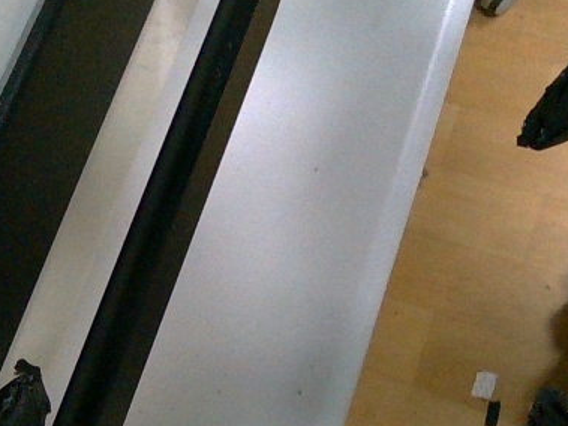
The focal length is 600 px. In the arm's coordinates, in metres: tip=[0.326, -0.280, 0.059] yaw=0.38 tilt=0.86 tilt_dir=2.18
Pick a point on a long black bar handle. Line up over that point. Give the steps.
Long black bar handle: at (165, 215)
Where the gripper would land: (331, 415)
Offset right in the image ~ -0.017 m
Offset up in the image ~ 0.026 m
Image right, in the arm's axes = (cos(yaw), sin(yaw)) = (cos(0.38), sin(0.38)) = (0.929, 0.371)
Image up, in the arm's axes = (-sin(yaw), cos(yaw)) = (-0.371, 0.929)
Move = offset right * image right + offset up * image up = -0.017 * (0.929, 0.371) + 0.026 * (-0.371, 0.929) = (-0.025, 0.018) m
New position = tip + move = (0.326, -0.280) + (-0.025, 0.018) = (0.301, -0.262) m
Length of the move = sqrt((-0.025)**2 + 0.018**2) = 0.031 m
Lined up before moving (within 0.02 m)? 0.031 >= 0.02, so no
